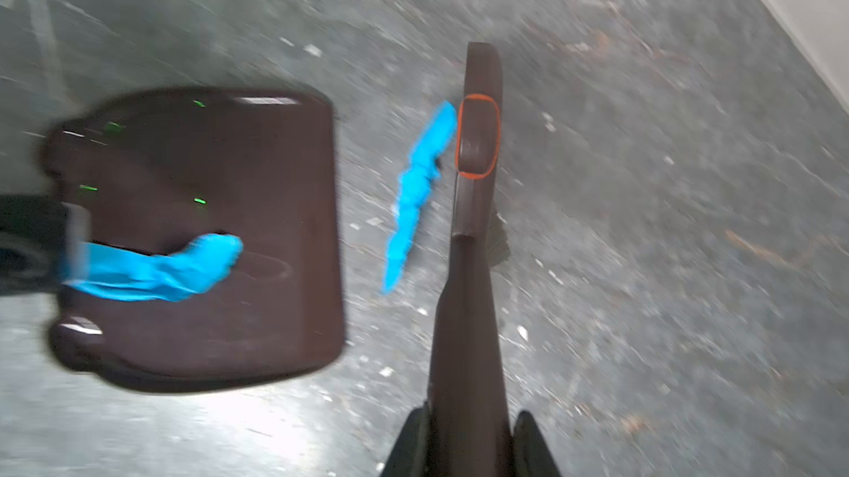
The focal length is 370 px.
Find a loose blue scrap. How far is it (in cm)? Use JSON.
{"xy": [416, 203], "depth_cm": 26.2}
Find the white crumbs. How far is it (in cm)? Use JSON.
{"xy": [386, 371], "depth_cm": 25.9}
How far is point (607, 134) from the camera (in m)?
0.294
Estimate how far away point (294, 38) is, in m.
0.244
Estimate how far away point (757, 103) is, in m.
0.326
